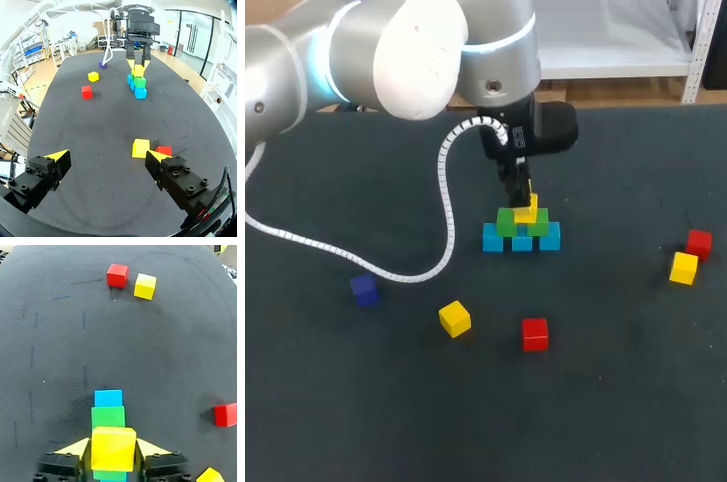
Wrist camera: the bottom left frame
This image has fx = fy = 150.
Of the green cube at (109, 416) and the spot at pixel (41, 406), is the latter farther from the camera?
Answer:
Yes.
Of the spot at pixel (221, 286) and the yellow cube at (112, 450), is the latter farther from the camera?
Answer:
No.
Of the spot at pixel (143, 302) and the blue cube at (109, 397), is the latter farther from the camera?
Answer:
No.
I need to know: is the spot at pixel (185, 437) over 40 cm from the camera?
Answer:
No.
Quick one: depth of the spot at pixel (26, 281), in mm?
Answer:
259 mm.
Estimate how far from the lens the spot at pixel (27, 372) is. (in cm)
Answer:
19.8 cm.
